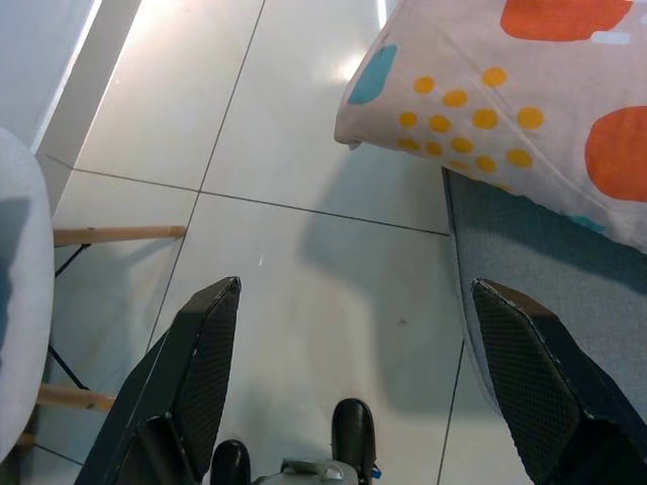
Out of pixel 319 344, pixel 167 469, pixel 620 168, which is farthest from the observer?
pixel 319 344

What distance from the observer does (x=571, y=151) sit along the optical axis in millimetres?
261

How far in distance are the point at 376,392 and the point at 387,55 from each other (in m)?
0.56

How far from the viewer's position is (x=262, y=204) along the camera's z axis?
2.709 ft

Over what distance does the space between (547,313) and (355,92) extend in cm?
28.2

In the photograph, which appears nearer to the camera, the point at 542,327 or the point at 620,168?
the point at 542,327

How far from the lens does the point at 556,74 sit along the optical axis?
0.26 meters

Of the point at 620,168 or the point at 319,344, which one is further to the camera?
the point at 319,344

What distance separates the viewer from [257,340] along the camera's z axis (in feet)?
2.50

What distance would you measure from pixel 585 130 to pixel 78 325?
0.95 meters

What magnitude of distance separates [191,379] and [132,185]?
932 millimetres

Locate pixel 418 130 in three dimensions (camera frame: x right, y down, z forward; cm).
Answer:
(7.1, -8.2, 31.0)

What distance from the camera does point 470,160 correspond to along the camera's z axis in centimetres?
30.2

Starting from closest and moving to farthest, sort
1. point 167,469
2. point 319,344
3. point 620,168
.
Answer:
point 167,469 → point 620,168 → point 319,344

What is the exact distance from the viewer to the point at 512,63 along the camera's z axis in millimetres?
266

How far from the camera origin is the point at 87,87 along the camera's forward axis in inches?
37.54

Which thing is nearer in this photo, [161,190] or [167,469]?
[167,469]

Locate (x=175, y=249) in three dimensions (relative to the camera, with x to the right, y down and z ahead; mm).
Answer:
(-308, 20, 845)

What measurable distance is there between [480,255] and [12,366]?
503 mm

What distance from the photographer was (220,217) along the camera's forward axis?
839mm

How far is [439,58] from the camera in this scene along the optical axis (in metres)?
0.29

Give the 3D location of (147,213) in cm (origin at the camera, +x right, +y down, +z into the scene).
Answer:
(-38.3, -5.6, 88.3)

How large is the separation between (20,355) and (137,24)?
880mm
